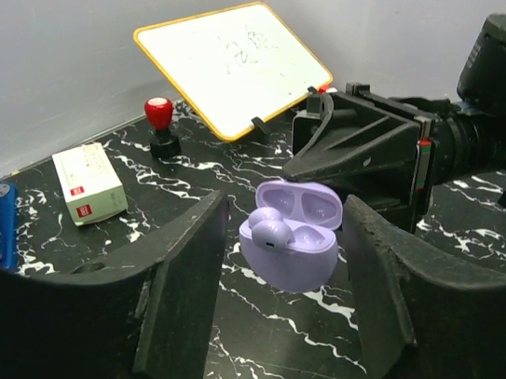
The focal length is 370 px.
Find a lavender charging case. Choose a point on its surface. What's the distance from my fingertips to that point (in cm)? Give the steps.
Where the fingertips would meet: pixel (283, 204), depth ≈ 14.9 cm
Lavender charging case: pixel (295, 262), depth ≈ 16.1 cm
Forward = object depth - fingertip depth = 16.1 - 14.9 = 1.2 cm
Right of the fingertips ≈ 0.5 cm
Down from the fingertips ≈ 2.7 cm
Distance = √(forward² + right² + down²) = √(1.2² + 0.5² + 2.7²) = 3.0 cm
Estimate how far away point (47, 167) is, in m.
0.47
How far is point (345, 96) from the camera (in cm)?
26.8
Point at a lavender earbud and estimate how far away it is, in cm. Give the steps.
Position in the image: (270, 235)
Opposite edges: (252, 235), (293, 235)
Span in the image = 293 - 252 = 41 px
True span ≈ 1.9 cm
Depth = focal length · true span / span in the image = 370 · 1.9 / 41 = 17.1 cm
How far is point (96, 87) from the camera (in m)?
0.55
